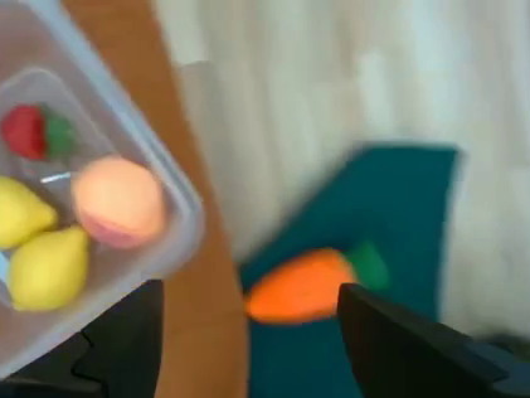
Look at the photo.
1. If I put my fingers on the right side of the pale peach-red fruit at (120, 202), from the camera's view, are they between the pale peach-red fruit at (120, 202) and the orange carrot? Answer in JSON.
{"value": "yes"}
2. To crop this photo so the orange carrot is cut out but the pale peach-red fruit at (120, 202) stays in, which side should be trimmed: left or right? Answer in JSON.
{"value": "right"}
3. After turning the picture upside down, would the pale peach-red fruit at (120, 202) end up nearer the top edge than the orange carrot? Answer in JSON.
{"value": "no"}
